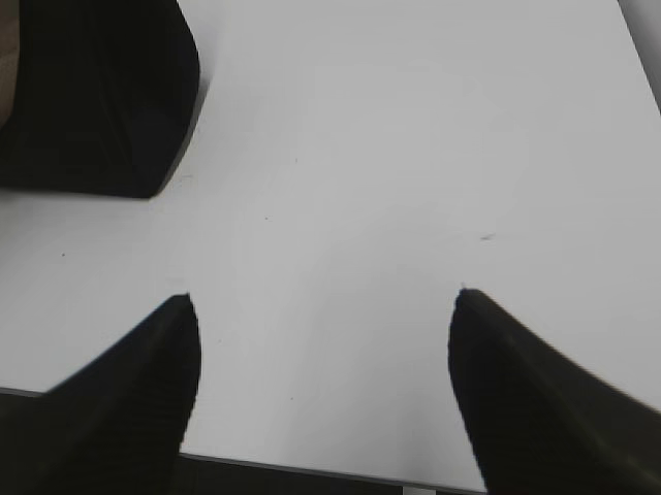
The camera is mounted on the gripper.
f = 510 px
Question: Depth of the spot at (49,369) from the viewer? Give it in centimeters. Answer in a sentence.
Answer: From the lens, the spot at (49,369) is about 33.4 centimeters away.

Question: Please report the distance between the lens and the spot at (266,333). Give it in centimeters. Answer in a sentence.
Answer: The camera depth at the spot at (266,333) is 35.1 centimeters.

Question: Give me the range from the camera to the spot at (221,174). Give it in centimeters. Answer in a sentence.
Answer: The distance from the camera to the spot at (221,174) is 42.4 centimeters.

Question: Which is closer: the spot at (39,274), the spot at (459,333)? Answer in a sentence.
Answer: Of the spot at (39,274) and the spot at (459,333), the camera is closer to the spot at (459,333).

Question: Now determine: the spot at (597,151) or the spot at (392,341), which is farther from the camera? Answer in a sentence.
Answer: Between the spot at (597,151) and the spot at (392,341), the one lying at greater depth is the spot at (597,151).

